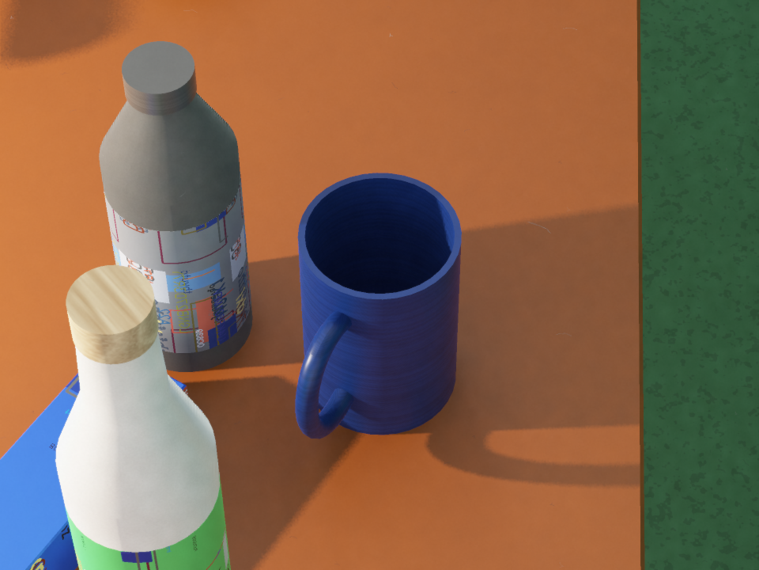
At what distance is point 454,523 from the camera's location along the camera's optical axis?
93.8 centimetres

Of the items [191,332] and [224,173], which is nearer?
[224,173]

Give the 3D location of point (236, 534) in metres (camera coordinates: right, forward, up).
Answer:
(-0.063, 0.935, -0.110)

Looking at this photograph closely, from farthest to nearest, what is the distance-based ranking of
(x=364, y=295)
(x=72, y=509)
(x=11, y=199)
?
(x=11, y=199)
(x=364, y=295)
(x=72, y=509)

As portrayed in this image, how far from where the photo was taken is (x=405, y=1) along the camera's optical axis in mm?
1140

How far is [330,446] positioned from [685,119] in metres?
1.25

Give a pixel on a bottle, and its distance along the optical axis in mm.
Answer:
(179, 207), 897 mm

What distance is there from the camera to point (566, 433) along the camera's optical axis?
38.07 inches

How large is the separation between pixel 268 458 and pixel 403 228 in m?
0.12

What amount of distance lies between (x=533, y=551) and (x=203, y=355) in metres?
0.18

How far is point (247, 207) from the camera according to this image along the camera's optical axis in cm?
105.1

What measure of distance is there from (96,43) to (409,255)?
252 millimetres

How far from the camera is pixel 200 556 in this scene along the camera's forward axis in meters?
0.82

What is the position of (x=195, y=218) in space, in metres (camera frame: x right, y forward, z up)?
(-0.078, 0.905, 0.028)

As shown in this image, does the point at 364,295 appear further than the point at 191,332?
No

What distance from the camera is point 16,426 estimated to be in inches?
38.22

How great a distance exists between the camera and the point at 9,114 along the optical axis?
1090 mm

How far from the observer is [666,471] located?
188.3cm
